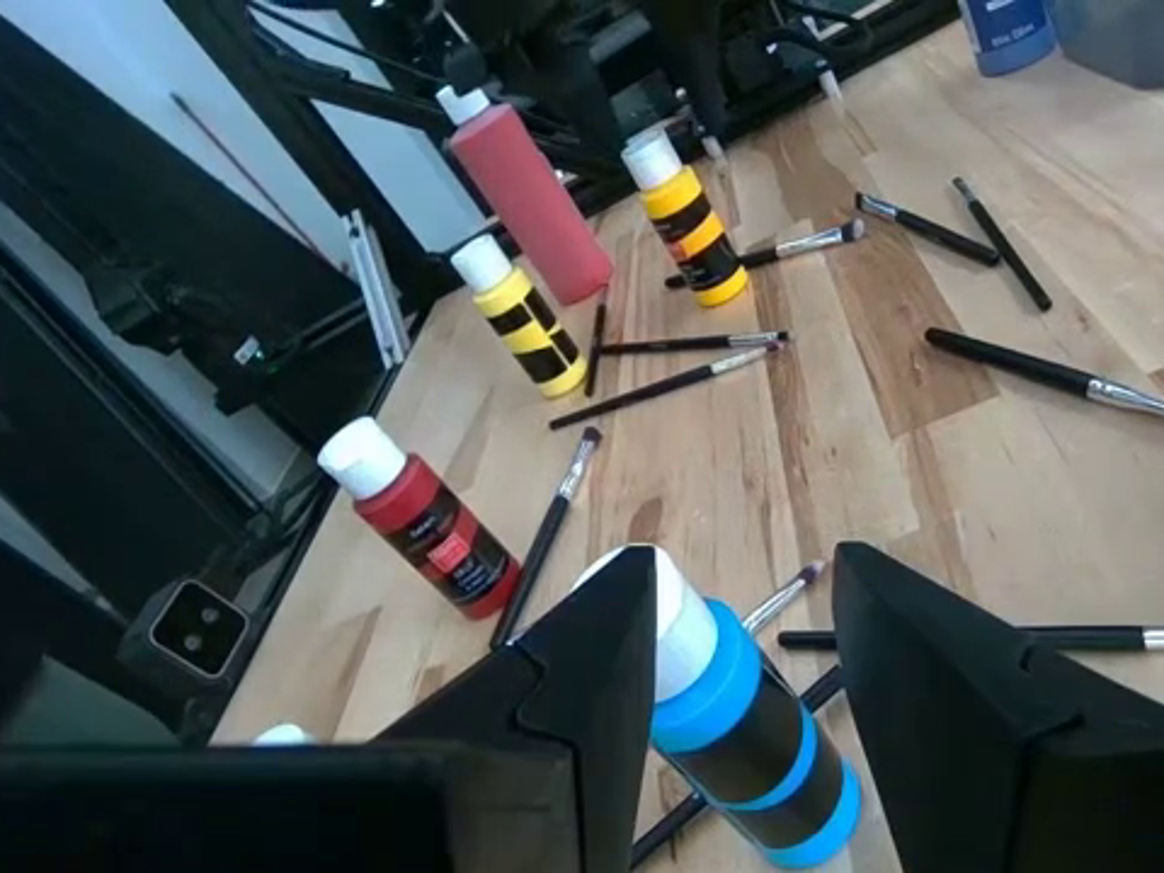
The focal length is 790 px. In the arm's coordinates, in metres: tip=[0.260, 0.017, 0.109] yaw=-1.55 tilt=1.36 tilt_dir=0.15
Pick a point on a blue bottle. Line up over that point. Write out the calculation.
Blue bottle: pixel (740, 714)
Spot straight below the gripper: below the image
Offset right in the image ≈ -0.032 m
Offset up in the image ≈ 0.027 m
Image right, in the arm's axes = (cos(yaw), sin(yaw)) = (cos(-1.55), sin(-1.55)) = (0.021, -1.000)
Image up, in the arm's axes = (-sin(yaw), cos(yaw)) = (1.000, 0.021)
Move = offset right × image right + offset up × image up = -0.032 × (0.021, -1.000) + 0.027 × (1.000, 0.021) = (0.026, 0.033) m
New position = tip + move = (0.260, 0.017) + (0.026, 0.033) = (0.286, 0.050) m
Length of the move = √(0.026² + 0.033²) = 0.042 m
Lined up before the move (within 0.02 m)? 0.042 ≥ 0.02, so no
